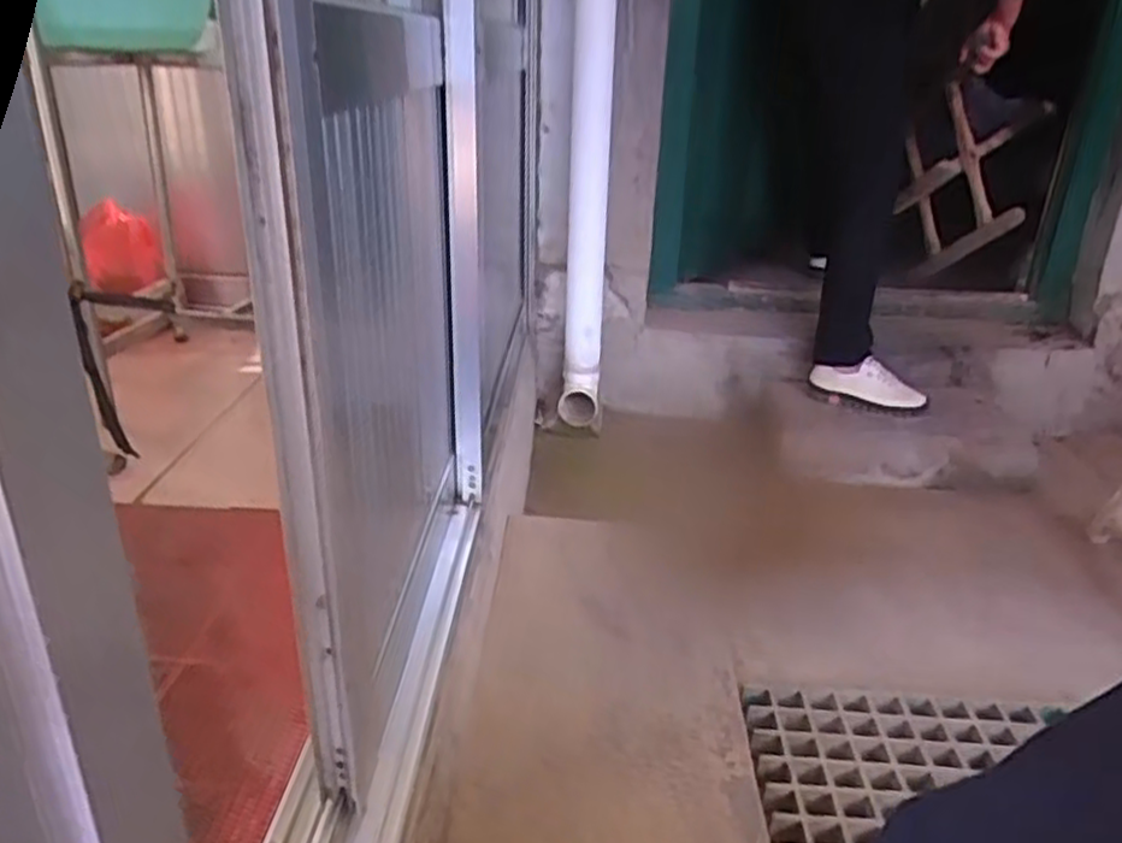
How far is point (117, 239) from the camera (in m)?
1.65
